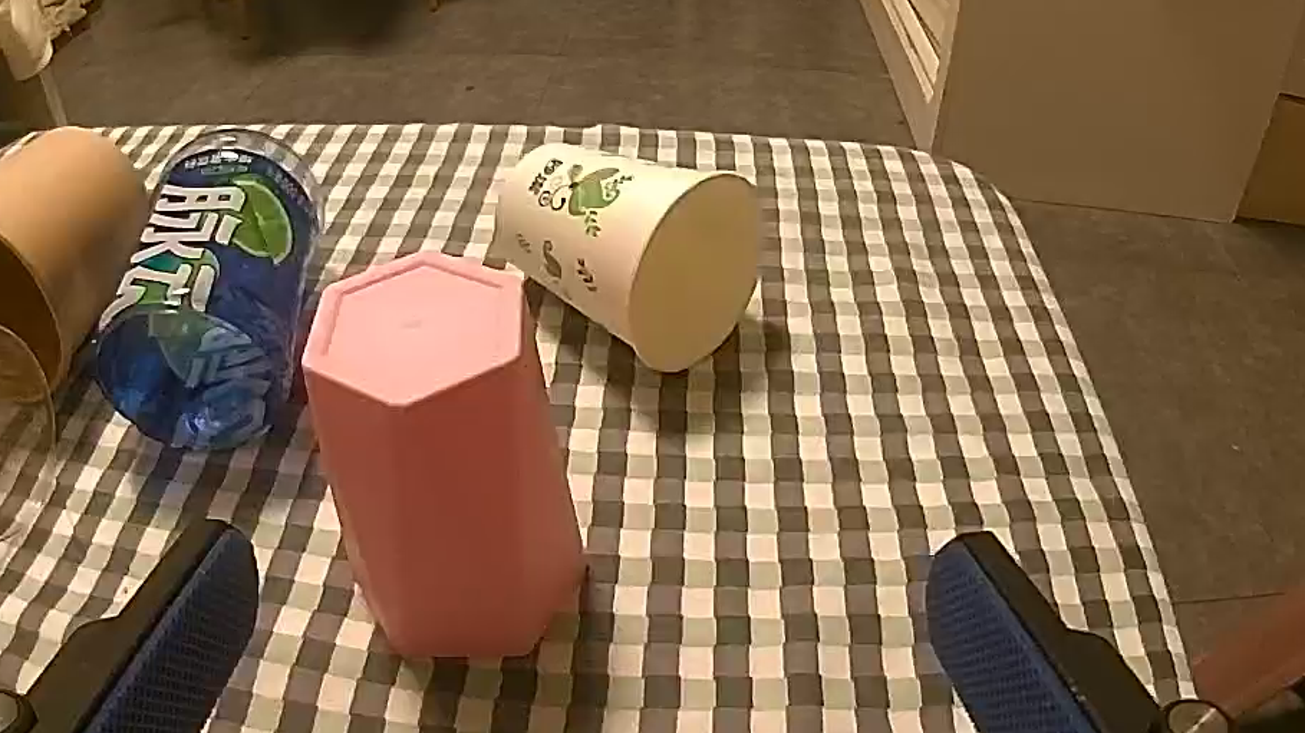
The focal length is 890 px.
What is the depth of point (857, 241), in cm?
37.7
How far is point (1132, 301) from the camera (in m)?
1.15
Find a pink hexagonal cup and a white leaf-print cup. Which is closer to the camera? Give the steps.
Pink hexagonal cup: pixel (447, 458), depth ~ 18.6 cm
White leaf-print cup: pixel (633, 248), depth ~ 27.9 cm
Comparison: 18.6 < 27.9
Answer: pink hexagonal cup
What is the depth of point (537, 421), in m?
0.20
